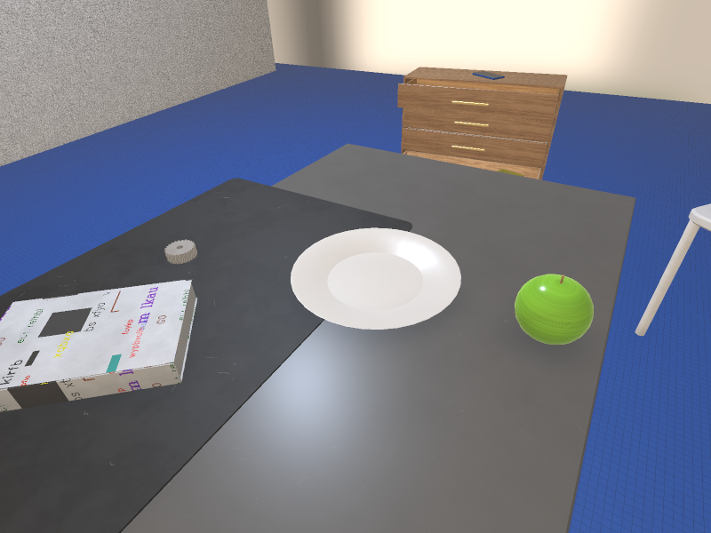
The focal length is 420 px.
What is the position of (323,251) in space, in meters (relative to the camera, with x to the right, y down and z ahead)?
(-0.050, -0.022, 0.643)

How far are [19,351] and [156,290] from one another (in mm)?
153

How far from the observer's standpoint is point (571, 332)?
45.4 cm

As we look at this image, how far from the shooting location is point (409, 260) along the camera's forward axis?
63.3 centimetres

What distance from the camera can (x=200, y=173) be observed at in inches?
104.82

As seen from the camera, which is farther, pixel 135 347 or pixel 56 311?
pixel 56 311

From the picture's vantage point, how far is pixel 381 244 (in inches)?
26.09

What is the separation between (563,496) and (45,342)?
55.0 cm

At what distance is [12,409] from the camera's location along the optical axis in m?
0.440

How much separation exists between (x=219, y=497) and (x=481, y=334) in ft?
1.085

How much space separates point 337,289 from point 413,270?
4.60 inches

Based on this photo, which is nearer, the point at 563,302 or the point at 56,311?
the point at 563,302

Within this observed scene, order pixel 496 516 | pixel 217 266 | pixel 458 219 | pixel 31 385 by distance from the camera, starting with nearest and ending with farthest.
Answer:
1. pixel 496 516
2. pixel 31 385
3. pixel 217 266
4. pixel 458 219

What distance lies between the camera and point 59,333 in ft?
1.594

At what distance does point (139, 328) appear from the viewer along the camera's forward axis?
48.9cm

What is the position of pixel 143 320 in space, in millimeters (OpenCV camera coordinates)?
(-252, 64, 500)

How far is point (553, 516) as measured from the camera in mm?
342
